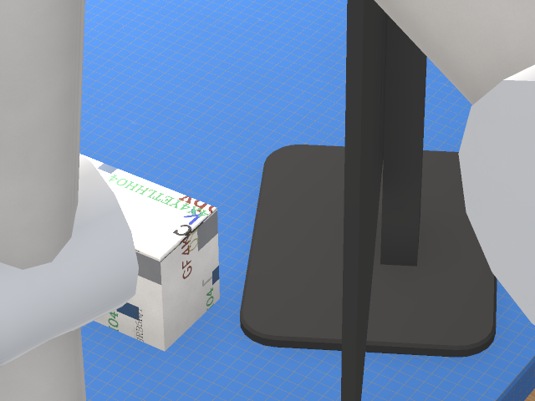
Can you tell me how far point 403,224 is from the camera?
4.946 ft

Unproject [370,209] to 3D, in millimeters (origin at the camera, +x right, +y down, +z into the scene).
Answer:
(61, 5, 1327)

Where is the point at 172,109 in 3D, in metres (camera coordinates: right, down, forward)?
(-0.072, -0.069, 1.698)

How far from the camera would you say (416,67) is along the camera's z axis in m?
1.43

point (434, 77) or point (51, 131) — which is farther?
point (434, 77)

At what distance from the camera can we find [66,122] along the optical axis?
1133 mm

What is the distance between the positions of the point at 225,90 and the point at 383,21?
0.35 metres

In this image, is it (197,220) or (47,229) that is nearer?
(47,229)

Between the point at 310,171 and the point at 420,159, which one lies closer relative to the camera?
the point at 420,159

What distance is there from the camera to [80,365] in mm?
1270

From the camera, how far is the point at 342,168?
1619 mm

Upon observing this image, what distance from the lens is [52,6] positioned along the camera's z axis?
1069mm

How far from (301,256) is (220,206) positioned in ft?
0.30

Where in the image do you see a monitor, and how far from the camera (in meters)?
[414,246], 1.518 meters

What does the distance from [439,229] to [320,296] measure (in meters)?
0.11

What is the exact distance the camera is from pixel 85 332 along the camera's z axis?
149.1 centimetres

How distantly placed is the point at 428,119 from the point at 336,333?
0.27 m

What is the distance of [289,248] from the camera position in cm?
154.5
